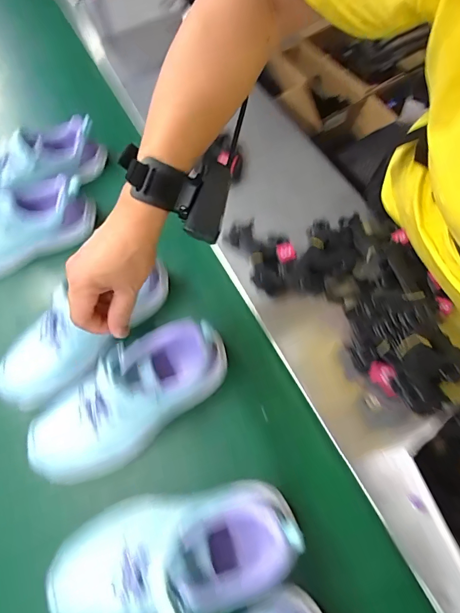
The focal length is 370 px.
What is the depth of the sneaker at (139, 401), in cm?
43.4
